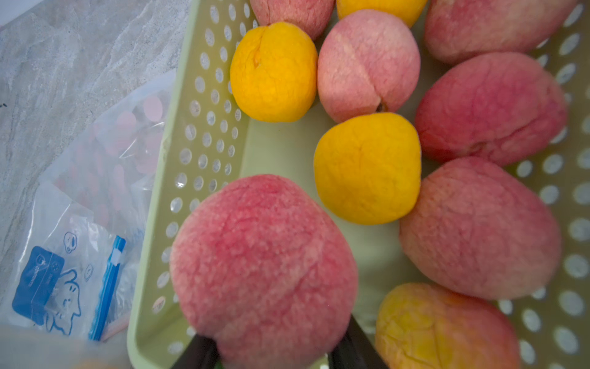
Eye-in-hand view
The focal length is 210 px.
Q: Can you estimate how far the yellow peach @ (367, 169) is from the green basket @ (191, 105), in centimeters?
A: 11.3
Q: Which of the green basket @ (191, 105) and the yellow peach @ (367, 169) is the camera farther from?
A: green basket
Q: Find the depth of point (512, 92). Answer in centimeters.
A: 10.1
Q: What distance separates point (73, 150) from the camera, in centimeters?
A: 26.9
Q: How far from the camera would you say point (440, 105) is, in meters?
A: 0.117
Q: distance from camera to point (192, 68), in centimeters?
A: 13.1
